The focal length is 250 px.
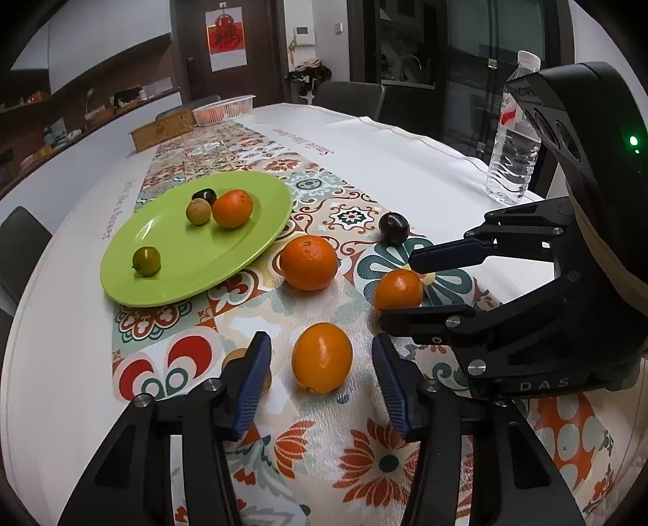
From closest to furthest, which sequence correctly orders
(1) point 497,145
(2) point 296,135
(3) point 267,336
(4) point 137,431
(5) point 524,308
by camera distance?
(4) point 137,431
(5) point 524,308
(3) point 267,336
(1) point 497,145
(2) point 296,135

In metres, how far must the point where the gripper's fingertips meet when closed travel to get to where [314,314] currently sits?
0.035

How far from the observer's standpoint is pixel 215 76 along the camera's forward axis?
154.3 centimetres

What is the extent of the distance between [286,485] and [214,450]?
7.5 cm

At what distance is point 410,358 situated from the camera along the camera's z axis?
0.138 metres

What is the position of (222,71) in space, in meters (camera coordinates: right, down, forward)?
(-0.880, -1.827, 1.542)

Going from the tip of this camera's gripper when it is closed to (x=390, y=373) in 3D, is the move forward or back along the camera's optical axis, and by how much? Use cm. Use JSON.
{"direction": "back", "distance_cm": 4.4}

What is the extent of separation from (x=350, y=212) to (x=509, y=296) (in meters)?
0.172

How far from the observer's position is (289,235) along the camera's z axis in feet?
0.739

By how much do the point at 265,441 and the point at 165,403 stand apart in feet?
0.214

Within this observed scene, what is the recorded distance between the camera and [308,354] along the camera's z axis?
11.6cm

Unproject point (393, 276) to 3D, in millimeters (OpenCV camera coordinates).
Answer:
(45, 1, 149)

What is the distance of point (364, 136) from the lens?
0.455 metres

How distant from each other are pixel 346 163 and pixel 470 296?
0.267 m

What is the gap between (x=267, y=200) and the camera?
0.244m

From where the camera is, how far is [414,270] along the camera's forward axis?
0.552 feet

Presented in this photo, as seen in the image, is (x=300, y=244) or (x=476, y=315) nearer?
(x=476, y=315)

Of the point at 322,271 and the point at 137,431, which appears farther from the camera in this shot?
the point at 322,271

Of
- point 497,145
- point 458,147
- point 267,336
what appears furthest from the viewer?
point 458,147

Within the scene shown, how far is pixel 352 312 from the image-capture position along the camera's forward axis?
164 mm

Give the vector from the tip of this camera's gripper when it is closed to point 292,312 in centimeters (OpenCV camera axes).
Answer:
(-1.9, -1.0, 3.6)

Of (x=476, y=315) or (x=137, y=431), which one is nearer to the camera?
(x=137, y=431)

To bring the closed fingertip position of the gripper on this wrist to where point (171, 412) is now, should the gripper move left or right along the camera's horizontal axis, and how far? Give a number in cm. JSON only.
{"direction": "left", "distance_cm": 5.0}

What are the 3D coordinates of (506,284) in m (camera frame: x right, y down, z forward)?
(0.160, 0.008, 0.171)

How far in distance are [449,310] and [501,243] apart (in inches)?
2.55

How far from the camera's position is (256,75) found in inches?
67.85

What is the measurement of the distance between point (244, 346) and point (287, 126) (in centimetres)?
60.6
